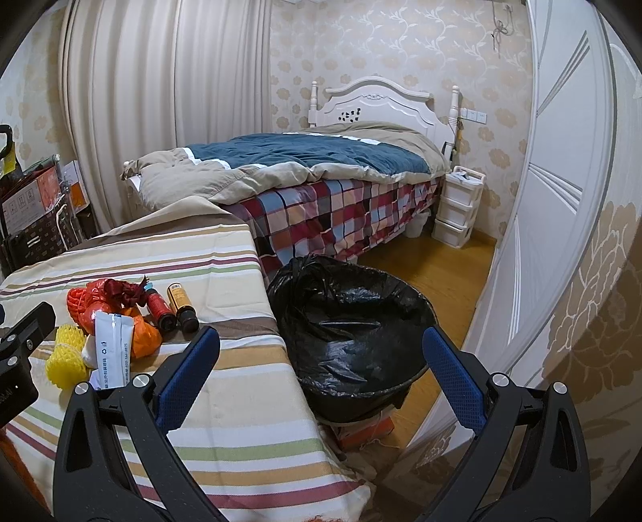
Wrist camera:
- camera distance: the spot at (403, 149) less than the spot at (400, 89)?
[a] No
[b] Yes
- [b]
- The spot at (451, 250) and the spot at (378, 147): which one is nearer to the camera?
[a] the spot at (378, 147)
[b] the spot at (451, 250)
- [a]
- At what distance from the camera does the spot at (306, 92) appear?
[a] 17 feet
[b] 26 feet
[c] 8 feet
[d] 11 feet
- [c]
